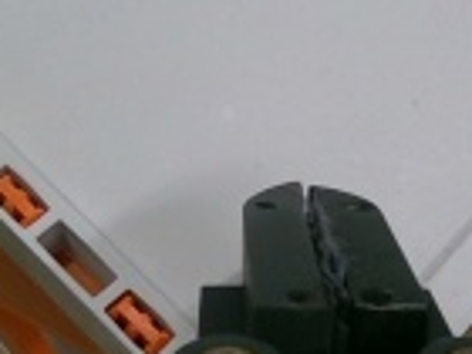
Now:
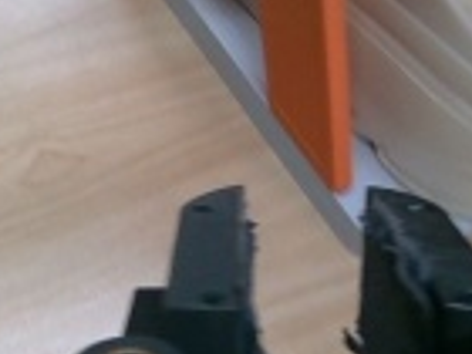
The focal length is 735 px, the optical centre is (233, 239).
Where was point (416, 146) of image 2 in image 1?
out of view
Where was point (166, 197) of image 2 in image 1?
out of view
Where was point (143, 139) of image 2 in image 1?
out of view
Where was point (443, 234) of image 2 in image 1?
on the gripper
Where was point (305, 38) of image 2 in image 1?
out of view
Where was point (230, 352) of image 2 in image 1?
on the gripper
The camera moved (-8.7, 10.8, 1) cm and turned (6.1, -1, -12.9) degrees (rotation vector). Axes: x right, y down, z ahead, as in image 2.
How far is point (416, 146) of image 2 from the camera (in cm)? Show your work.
Same point in image 1: out of view, so can't triangulate
Depth by eye ≈ 22.7 cm
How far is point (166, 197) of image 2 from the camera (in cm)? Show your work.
Same point in image 1: out of view, so can't triangulate
Depth by eye ≈ 23.0 cm
